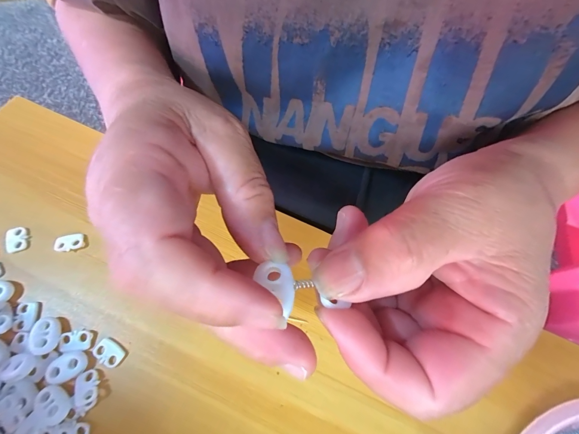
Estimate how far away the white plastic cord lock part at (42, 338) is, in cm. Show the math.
Opposite edges: (44, 317), (44, 354)
Physical span ≈ 2.3 cm
Span in the image = 354 − 317 = 37 px
Focal length ≈ 280 px
Distance = focal length × physical span ÷ span in the image = 280 × 2.3 ÷ 37 = 17.4 cm
